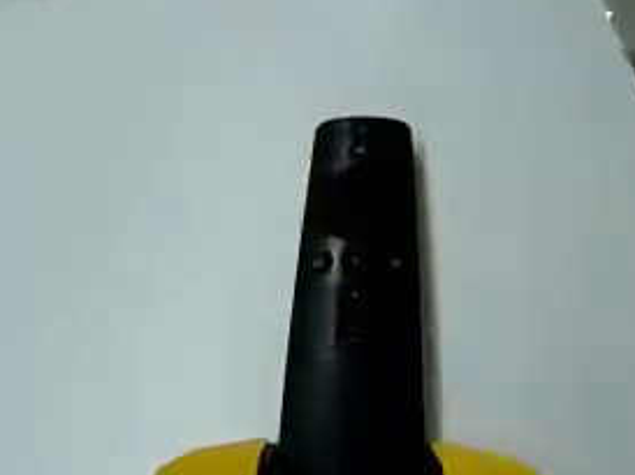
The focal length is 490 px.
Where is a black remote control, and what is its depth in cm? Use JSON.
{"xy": [348, 466], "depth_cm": 10.0}
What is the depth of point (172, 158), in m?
0.21
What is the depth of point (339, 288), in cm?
13.0
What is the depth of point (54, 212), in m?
0.19
